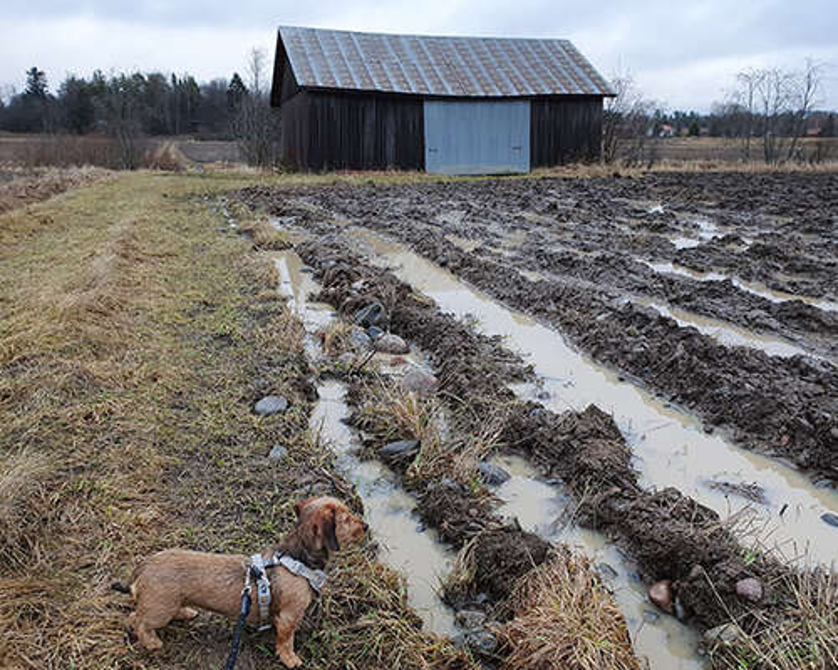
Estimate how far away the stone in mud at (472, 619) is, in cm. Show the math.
Opposite edges: (456, 618), (485, 620)
Real span ≈ 12.2 cm
Span in pixels = √((485 - 456)² + (620 - 618)²) = 29 px
Focal length ≈ 630 px
Distance = focal length × real span / span in pixels = 630 × 12.2 / 29 = 265.0 cm
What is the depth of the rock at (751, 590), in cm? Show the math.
Opposite edges: (735, 589), (763, 589)
Real span ≈ 11.5 cm
Span in pixels = 763 - 735 = 28 px
Distance = focal length × real span / span in pixels = 630 × 11.5 / 28 = 258.8 cm
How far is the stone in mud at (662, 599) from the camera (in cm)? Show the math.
Opposite edges: (665, 580), (666, 613)
Real span ≈ 14.4 cm
Span in pixels = √((666 - 665)² + (613 - 580)²) = 33 px
Distance = focal length × real span / span in pixels = 630 × 14.4 / 33 = 274.9 cm
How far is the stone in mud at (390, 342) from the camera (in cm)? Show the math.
Opposite edges: (374, 342), (409, 349)
Real span ≈ 33.0 cm
Span in pixels = √((409 - 374)² + (349 - 342)²) = 36 px
Distance = focal length × real span / span in pixels = 630 × 33.0 / 36 = 577.5 cm
